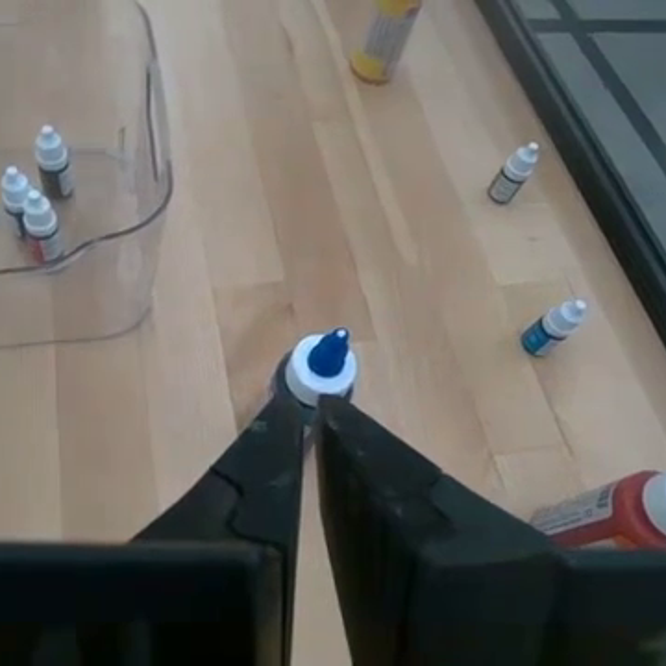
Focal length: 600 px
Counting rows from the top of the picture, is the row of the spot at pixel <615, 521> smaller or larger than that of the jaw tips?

larger

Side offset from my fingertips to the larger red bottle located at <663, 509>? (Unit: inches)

right by 6.1 inches

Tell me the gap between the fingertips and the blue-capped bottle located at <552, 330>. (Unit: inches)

approximately 11.3 inches

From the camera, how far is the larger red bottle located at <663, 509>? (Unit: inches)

approximately 9.5 inches

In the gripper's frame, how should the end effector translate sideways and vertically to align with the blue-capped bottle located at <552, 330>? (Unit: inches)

right by 6.4 inches / down by 2.5 inches

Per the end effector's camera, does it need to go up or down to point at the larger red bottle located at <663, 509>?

down

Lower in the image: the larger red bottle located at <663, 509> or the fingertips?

the larger red bottle located at <663, 509>

